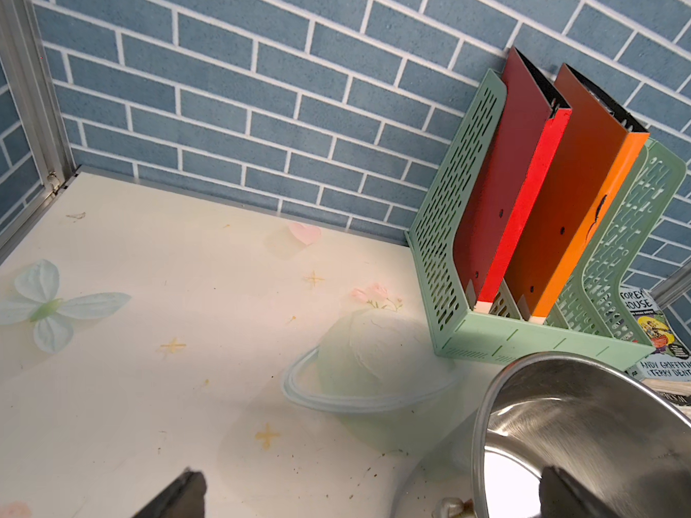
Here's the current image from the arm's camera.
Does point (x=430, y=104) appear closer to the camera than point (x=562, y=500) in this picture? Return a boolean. false
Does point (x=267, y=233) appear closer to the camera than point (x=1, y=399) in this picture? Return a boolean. false
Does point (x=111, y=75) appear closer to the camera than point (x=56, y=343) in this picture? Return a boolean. false
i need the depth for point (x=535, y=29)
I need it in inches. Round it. around 17 inches
